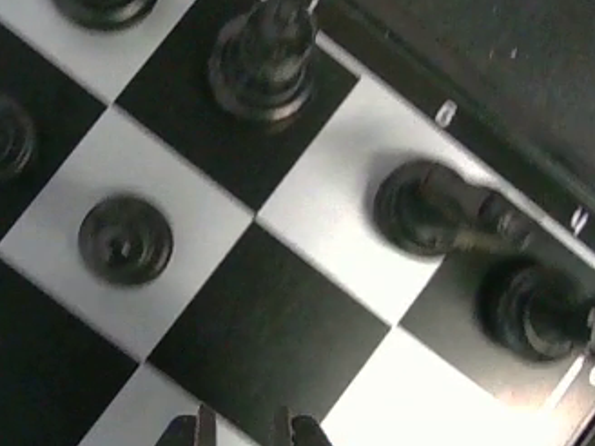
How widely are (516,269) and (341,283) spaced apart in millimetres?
32

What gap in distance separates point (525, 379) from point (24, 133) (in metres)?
0.098

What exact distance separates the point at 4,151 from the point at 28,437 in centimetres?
4.8

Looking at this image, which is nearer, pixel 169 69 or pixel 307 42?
pixel 307 42

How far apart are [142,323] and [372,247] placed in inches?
1.67

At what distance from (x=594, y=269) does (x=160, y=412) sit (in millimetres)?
83

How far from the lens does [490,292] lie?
0.431 ft

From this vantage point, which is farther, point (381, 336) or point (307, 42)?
point (381, 336)

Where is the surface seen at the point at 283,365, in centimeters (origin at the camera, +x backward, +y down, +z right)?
(-12.5, 2.5, -0.3)

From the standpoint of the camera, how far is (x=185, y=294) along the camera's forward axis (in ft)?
0.399

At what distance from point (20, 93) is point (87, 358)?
0.152 ft

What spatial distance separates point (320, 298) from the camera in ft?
0.413

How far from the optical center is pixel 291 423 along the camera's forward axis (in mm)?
91

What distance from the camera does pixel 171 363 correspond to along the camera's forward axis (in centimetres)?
12.1

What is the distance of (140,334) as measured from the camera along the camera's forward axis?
12.0 cm

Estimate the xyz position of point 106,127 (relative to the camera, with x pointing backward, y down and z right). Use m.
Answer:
(-0.120, -0.016, -0.033)

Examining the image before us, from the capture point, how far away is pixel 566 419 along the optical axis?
134 mm

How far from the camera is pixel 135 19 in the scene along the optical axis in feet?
0.384

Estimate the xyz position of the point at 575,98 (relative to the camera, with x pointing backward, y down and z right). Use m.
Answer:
(-0.152, -0.026, 0.058)

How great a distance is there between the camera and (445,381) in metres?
0.130

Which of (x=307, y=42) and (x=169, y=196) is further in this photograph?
(x=169, y=196)
